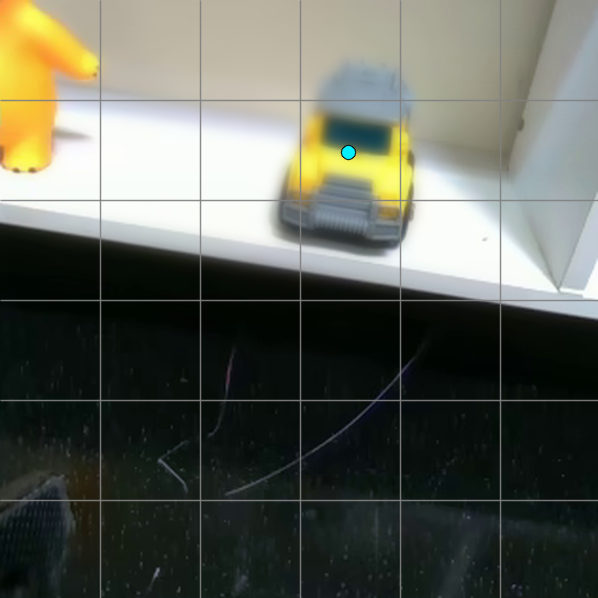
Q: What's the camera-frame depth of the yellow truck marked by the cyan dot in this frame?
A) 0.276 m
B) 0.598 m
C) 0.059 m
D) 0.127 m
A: A
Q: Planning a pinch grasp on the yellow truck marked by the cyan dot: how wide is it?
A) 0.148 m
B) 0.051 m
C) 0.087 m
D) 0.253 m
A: B
